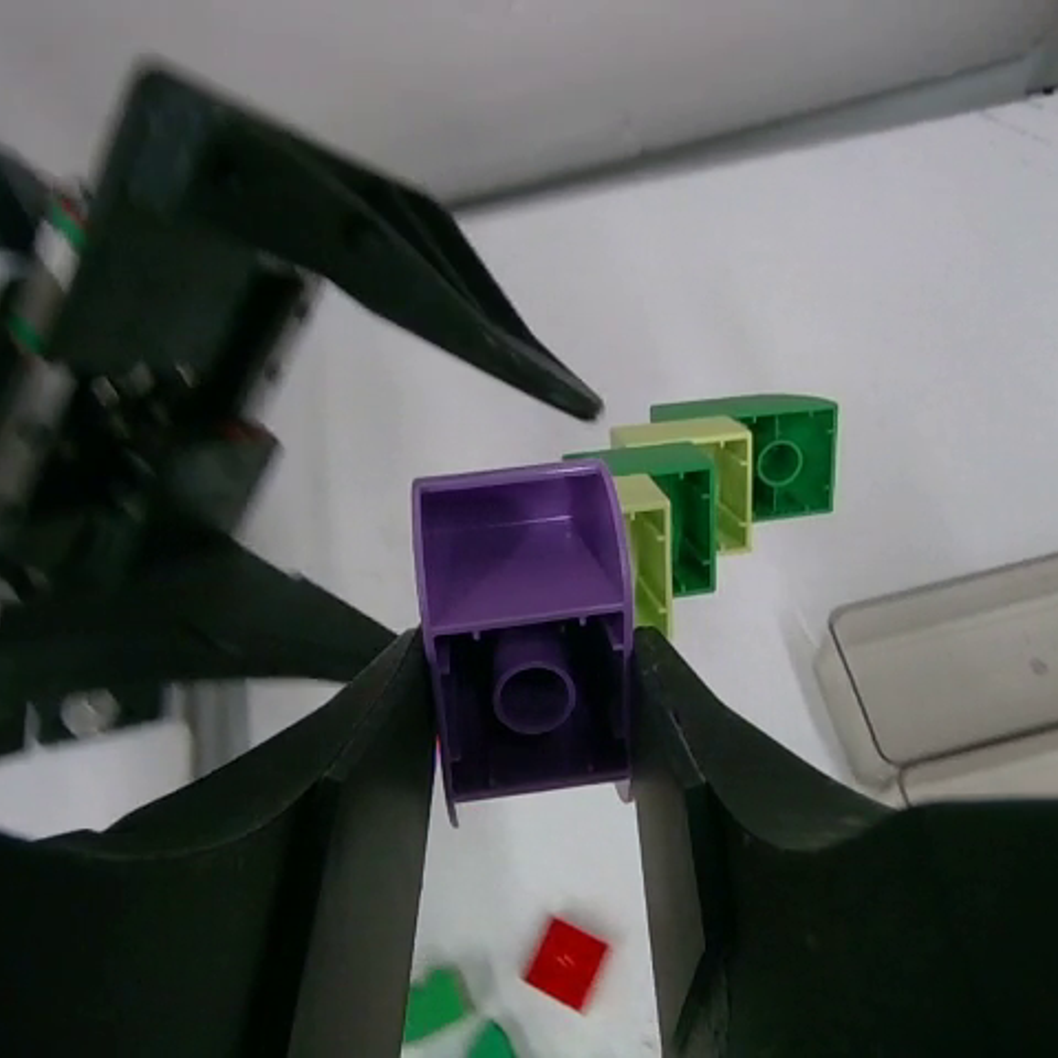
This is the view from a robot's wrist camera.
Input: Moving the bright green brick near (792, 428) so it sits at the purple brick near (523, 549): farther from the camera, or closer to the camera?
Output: closer
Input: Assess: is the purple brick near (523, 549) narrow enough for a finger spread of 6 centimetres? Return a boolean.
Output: true
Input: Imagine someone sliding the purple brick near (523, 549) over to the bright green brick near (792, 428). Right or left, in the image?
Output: right
